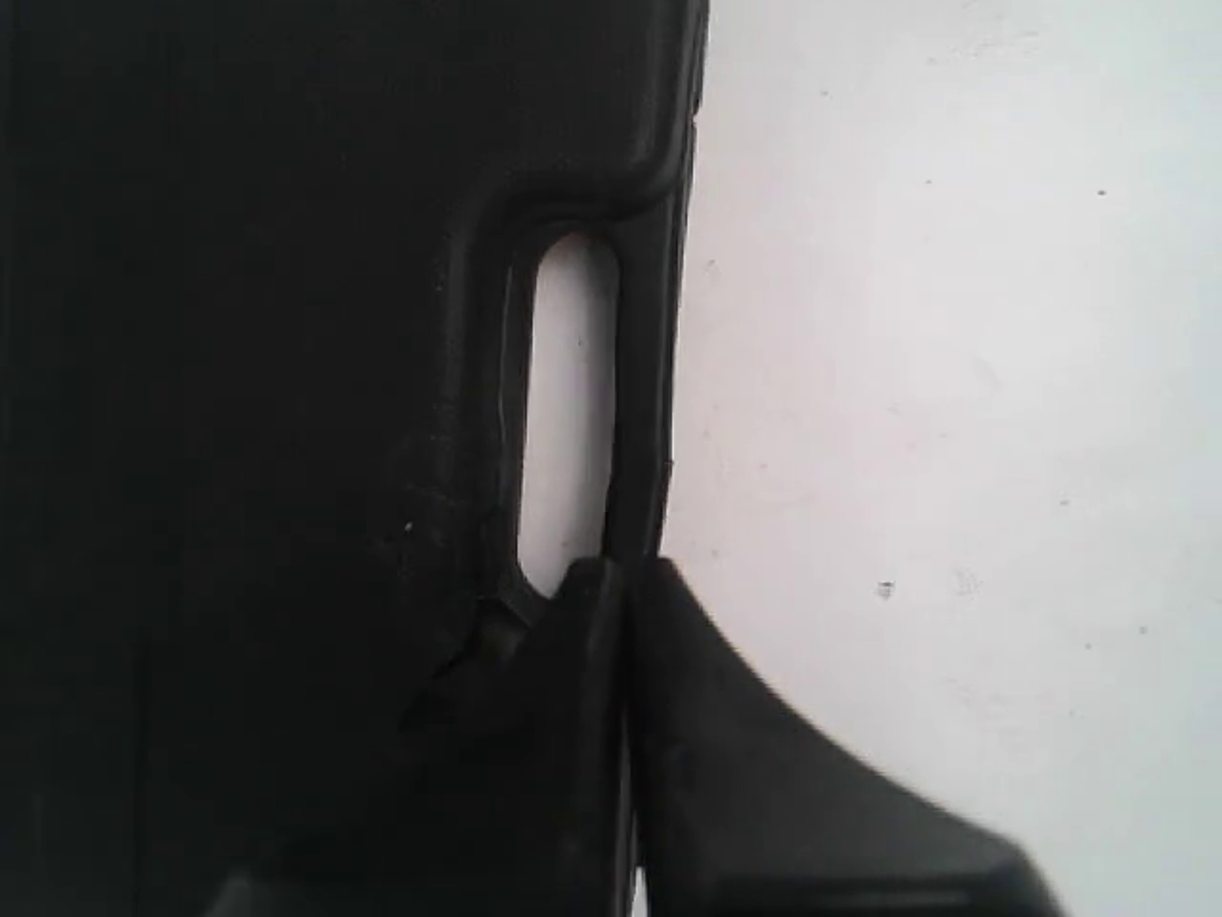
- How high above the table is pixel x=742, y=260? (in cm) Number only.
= 0.0
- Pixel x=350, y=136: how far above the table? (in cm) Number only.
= 5.6
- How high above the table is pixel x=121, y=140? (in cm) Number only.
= 5.6
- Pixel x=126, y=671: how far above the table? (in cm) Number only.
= 5.6
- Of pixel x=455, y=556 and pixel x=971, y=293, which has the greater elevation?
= pixel x=455, y=556
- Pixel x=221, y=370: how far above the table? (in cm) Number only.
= 5.7
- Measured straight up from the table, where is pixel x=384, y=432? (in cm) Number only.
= 5.7
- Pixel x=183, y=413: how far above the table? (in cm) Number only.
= 5.7
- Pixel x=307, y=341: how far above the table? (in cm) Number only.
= 5.7
